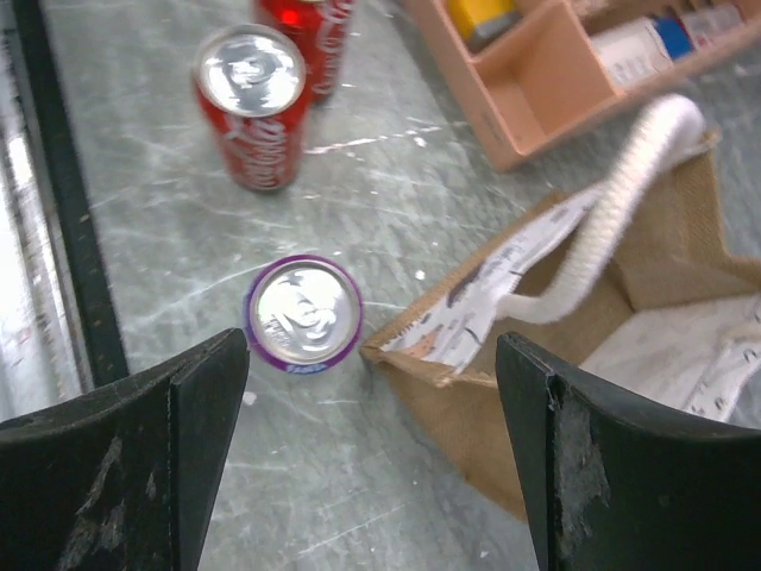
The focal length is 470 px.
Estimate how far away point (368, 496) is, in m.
0.347
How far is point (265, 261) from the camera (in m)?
0.352
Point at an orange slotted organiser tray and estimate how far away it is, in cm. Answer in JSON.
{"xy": [535, 95], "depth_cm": 40.0}
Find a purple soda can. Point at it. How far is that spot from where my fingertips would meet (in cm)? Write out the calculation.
Where the fingertips would meet: pixel (379, 335), depth: about 14.9 cm
Purple soda can: pixel (303, 315), depth: about 24.7 cm
Forward = object depth - fingertip depth = 24.7 - 14.9 = 9.8 cm
Right of the fingertips: about -4.2 cm
Down from the fingertips: about 0.1 cm
Distance = sqrt(forward^2 + right^2 + down^2) = sqrt(9.8^2 + (-4.2)^2 + 0.1^2) = 10.7 cm
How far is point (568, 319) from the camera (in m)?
0.398
